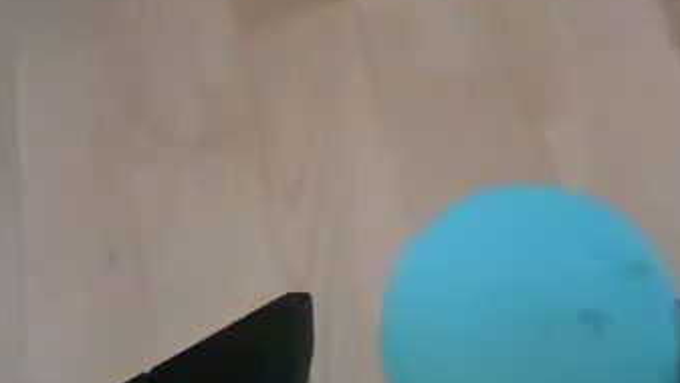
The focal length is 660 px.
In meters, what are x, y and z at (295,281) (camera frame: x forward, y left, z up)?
(0.211, 0.013, -0.029)

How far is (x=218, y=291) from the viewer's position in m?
0.219

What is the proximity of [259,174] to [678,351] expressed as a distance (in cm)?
15.9

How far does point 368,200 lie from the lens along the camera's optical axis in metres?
0.211

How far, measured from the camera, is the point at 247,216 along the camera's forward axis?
22.4cm

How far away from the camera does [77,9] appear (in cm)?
27.7

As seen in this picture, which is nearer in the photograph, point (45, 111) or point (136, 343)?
point (136, 343)

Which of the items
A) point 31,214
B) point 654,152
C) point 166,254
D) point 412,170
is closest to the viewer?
point 654,152

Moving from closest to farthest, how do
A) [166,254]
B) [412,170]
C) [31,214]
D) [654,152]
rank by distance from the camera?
[654,152] < [412,170] < [166,254] < [31,214]

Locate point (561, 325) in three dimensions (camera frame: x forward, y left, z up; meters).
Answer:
(0.086, -0.030, -0.018)

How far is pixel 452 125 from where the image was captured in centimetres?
20.9

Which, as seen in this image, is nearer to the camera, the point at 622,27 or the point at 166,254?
the point at 622,27

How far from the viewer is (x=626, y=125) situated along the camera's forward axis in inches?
7.48

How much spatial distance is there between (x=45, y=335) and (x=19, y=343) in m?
0.011

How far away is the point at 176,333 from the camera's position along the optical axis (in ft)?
0.719

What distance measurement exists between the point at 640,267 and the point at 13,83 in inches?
10.25

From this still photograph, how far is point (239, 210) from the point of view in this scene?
0.738 feet

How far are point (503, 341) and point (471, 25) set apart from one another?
15.3 centimetres

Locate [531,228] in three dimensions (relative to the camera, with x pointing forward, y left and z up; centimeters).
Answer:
(9.0, -2.7, -0.5)

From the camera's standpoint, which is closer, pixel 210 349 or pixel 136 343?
pixel 210 349

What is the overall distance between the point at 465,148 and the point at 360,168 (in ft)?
0.114

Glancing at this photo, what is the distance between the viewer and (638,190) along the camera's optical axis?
0.601 ft

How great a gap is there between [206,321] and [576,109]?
0.445 feet
